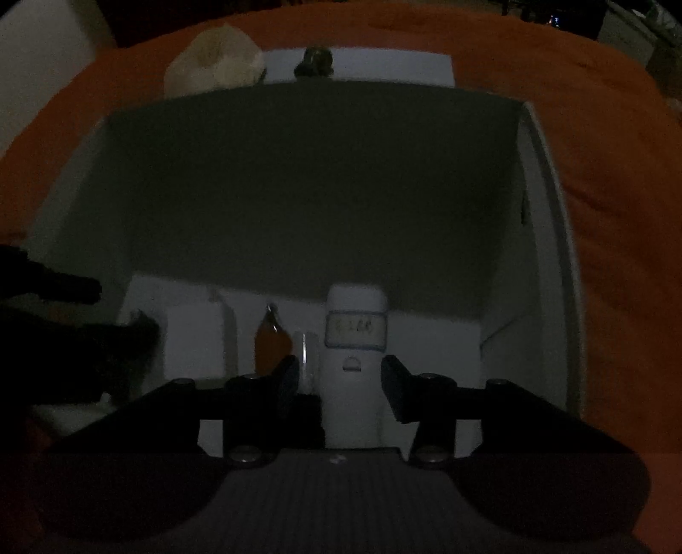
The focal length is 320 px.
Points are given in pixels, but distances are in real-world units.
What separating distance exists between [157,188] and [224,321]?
0.193m

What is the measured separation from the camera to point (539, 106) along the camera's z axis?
0.326m

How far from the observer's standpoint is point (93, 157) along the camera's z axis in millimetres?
217

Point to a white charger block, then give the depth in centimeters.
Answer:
(193, 341), 23.0 centimeters

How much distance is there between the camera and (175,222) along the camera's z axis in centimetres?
29.5

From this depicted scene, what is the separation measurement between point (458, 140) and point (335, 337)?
16.8 cm

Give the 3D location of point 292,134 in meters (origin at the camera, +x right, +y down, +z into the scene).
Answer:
(-0.042, -0.123, 0.231)

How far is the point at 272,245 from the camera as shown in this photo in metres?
0.275

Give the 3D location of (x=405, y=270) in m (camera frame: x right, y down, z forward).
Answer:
(0.048, -0.014, 0.253)

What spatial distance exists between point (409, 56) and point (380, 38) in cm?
17.2

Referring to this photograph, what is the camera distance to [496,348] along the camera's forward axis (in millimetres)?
194

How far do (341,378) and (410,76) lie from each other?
327mm

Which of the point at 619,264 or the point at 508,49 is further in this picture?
the point at 508,49

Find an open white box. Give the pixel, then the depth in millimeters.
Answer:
(550, 204), 134 millimeters

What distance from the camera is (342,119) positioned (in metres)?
0.211

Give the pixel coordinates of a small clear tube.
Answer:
(308,353)

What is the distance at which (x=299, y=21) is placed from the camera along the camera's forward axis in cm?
50.5

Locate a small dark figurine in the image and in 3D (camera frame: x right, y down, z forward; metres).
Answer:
(315,62), at (-0.036, -0.277, 0.319)

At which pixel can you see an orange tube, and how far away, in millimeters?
(271,341), 221 millimeters

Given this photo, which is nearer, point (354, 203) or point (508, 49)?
point (354, 203)

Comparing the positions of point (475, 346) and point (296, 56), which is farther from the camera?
point (296, 56)

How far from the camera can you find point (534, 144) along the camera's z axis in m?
0.150

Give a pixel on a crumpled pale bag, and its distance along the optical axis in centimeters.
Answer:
(213,64), 31.2 centimeters
